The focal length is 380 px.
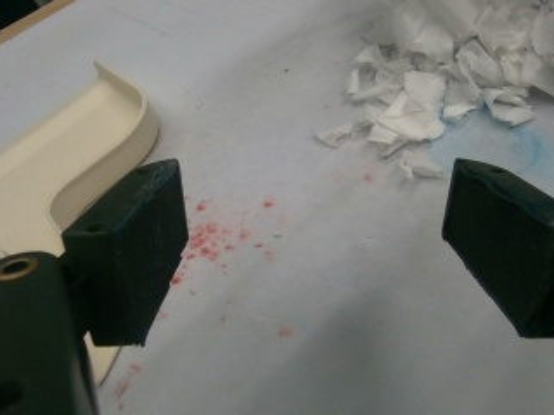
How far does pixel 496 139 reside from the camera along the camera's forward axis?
0.522 ft

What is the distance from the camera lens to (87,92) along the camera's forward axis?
0.828 feet

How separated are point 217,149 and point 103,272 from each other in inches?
5.18

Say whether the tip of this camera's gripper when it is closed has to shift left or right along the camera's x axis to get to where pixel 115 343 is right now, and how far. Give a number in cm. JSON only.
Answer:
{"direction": "left", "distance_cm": 4.4}

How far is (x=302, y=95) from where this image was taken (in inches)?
8.17

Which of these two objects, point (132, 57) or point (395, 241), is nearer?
point (395, 241)

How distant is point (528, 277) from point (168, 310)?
0.12 meters

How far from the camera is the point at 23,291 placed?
0.216 feet

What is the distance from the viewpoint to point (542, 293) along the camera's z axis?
0.07m

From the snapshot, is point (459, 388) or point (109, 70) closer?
point (459, 388)

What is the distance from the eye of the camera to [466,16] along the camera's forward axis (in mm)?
189

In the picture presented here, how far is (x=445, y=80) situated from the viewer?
7.16 inches

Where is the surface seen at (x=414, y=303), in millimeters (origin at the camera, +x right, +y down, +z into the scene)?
(48, 34, 129)

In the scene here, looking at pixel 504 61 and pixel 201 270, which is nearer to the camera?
pixel 201 270

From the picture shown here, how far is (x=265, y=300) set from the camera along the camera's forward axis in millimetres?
144

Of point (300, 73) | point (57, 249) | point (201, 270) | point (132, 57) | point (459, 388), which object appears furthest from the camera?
point (132, 57)

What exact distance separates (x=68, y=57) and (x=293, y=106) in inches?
8.25

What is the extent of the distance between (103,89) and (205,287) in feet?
0.56

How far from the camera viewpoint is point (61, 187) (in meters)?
0.18

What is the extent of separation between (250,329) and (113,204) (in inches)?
2.97

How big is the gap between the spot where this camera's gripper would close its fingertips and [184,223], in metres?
0.04

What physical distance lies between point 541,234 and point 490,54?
0.510 feet

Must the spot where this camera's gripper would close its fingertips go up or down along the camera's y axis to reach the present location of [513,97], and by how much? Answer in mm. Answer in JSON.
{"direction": "up", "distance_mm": 46}

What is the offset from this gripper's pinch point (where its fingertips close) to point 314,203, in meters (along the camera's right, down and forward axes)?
(0.006, 0.003, 0.056)

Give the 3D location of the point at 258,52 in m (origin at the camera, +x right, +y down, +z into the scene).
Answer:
(-0.011, -0.100, 0.243)

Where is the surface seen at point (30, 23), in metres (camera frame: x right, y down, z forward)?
(-0.257, -0.193, 0.404)

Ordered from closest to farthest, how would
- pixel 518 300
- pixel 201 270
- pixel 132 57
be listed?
1. pixel 518 300
2. pixel 201 270
3. pixel 132 57
